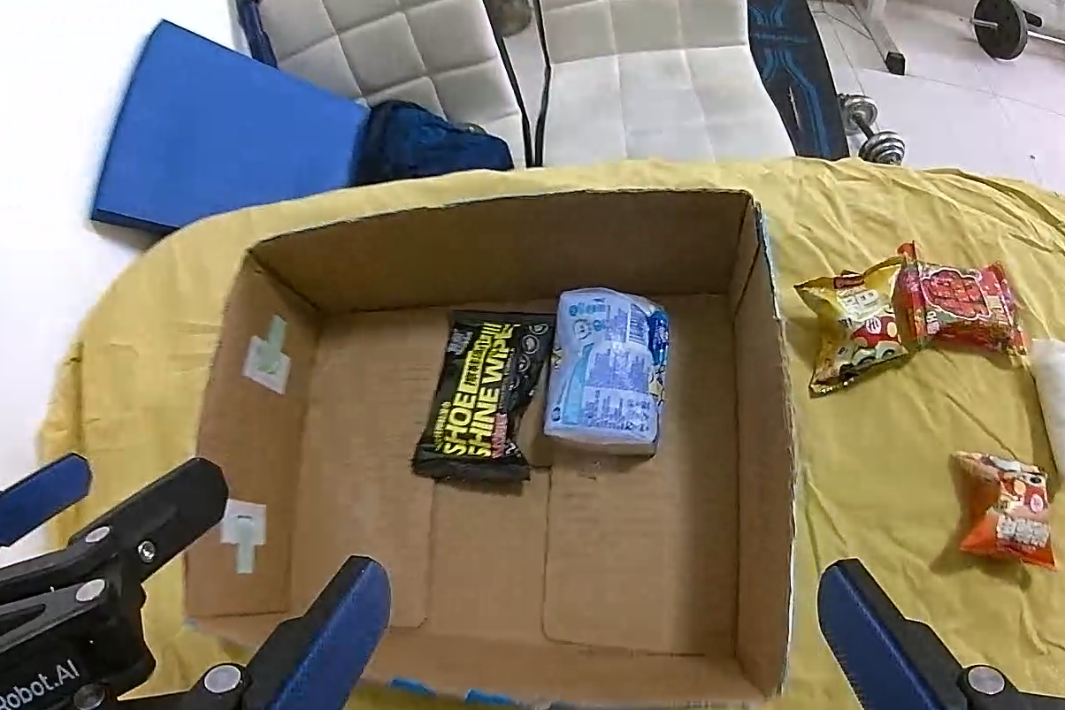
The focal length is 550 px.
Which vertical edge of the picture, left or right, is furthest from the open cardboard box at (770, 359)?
left
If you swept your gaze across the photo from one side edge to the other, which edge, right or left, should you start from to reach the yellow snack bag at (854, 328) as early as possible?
right
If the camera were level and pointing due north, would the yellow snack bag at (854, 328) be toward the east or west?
east
